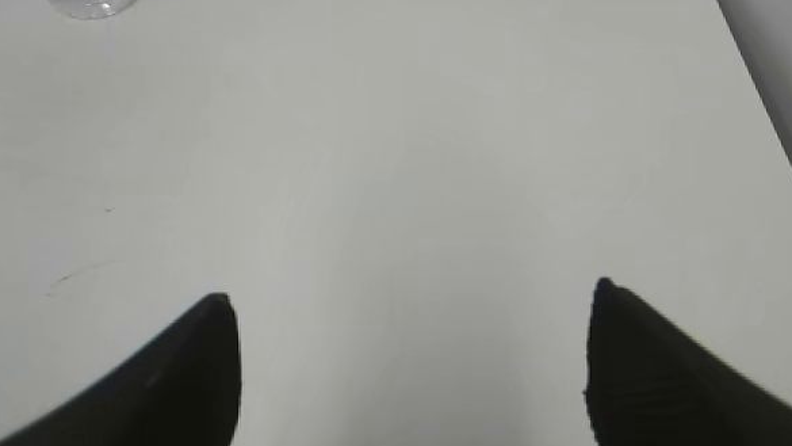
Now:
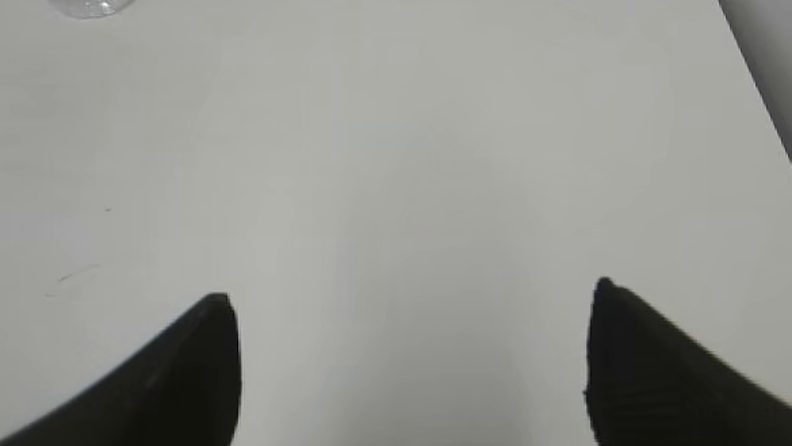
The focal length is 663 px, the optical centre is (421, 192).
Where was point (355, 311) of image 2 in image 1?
[356, 311]
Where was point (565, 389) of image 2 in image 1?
[565, 390]
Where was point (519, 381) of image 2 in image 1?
[519, 382]
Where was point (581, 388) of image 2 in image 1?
[581, 388]
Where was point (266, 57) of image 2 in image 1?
[266, 58]
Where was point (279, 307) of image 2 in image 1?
[280, 307]
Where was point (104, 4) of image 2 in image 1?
[105, 5]
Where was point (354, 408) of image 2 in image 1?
[355, 409]
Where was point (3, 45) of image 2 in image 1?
[4, 46]
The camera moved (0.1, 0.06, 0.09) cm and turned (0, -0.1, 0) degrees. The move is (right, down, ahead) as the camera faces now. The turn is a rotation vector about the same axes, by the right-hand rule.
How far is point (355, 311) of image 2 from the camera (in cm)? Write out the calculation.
In image 1: (356, 311)
Lens distortion: small
Corrected for the turn = (356, 311) rotated by (0, 0.1, 0) degrees = (357, 311)
Parallax in x = 357 − 355 = 2 px, too small to triangulate
Depth by eye ≈ 33.7 cm
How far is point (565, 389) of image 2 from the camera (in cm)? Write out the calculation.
In image 1: (565, 390)
Lens distortion: small
Corrected for the turn = (565, 390) rotated by (0, 0.1, 0) degrees = (566, 390)
Parallax in x = 566 − 565 = 1 px, too small to triangulate
Depth by eye ≈ 32.2 cm
